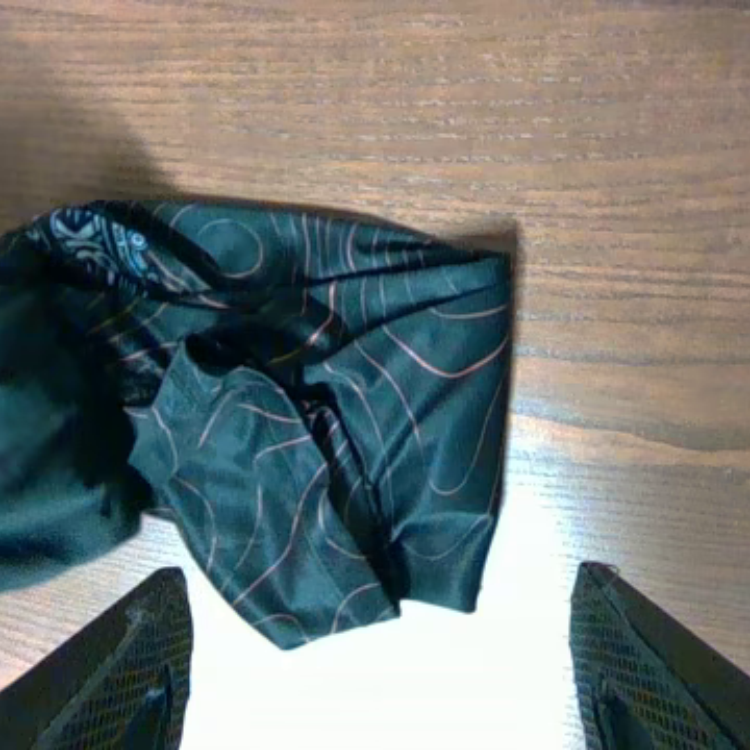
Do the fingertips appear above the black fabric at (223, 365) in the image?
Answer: no
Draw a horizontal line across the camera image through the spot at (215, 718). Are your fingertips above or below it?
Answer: above
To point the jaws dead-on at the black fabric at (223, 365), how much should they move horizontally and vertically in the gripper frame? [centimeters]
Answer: left by 7.3 cm and down by 5.8 cm
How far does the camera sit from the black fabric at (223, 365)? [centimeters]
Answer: approximately 31.7 cm
